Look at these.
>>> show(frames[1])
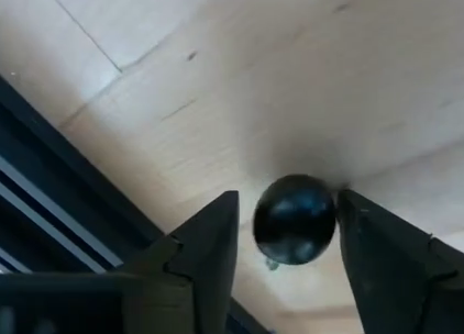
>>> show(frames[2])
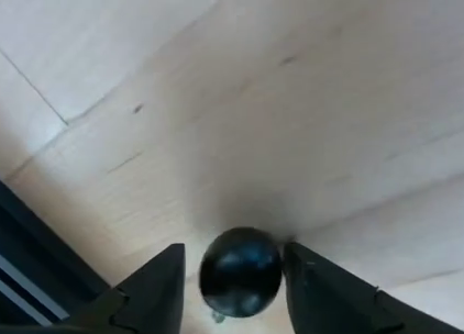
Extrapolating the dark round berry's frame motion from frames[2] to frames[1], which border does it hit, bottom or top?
Top.
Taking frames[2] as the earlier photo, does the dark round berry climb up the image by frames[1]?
Yes.
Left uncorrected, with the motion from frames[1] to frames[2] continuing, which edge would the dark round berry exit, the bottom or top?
Bottom.
